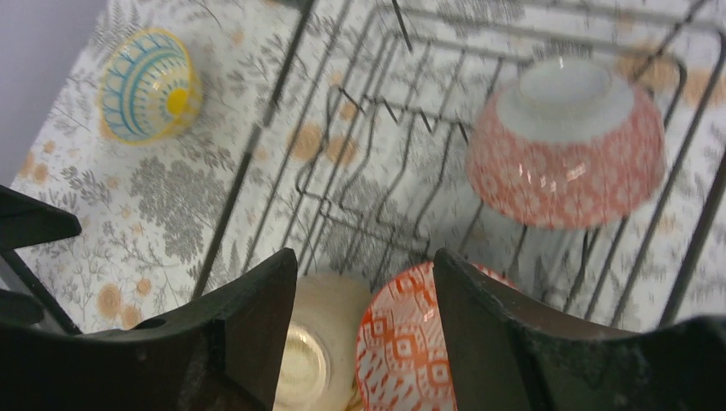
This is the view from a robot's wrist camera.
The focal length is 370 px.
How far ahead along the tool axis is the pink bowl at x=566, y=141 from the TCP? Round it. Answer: Around 7 centimetres forward.
